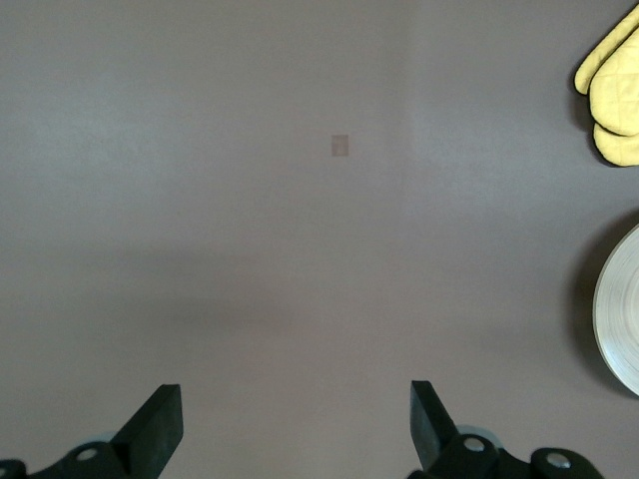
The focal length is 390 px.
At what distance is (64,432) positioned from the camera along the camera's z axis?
60.2 cm

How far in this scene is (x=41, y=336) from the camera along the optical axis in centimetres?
58.3

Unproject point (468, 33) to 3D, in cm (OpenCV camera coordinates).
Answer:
(19.8, -28.5, 51.9)

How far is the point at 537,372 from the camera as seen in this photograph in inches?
22.64

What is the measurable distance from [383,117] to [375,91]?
0.120 feet

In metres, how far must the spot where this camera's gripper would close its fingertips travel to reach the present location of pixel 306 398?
0.457

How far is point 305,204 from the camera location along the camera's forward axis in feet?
1.805

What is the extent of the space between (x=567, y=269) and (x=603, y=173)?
144 mm

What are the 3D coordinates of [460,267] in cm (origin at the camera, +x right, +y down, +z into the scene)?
(19.9, 3.5, 55.7)

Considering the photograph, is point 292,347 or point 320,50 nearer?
point 320,50

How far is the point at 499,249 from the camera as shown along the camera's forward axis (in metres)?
0.553

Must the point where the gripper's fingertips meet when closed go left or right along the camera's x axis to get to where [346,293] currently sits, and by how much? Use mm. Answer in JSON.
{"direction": "right", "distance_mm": 46}

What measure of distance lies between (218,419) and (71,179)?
41.9 cm

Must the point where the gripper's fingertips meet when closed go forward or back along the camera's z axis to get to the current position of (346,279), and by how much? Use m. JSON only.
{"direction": "forward", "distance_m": 0.398}

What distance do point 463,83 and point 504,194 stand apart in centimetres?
16.4

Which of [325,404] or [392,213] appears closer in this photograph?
[392,213]

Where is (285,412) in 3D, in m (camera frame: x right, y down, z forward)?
(-0.058, 0.259, 0.590)

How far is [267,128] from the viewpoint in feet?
1.768

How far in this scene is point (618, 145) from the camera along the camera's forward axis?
512 millimetres

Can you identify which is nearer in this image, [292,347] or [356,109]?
[356,109]

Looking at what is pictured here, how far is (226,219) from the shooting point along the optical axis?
55.5cm

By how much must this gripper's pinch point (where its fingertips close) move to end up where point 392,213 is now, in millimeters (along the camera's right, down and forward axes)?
(110, -106, 385)

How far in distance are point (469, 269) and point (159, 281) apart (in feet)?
1.490

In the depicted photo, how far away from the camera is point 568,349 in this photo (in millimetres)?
570

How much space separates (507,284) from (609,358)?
0.164 m
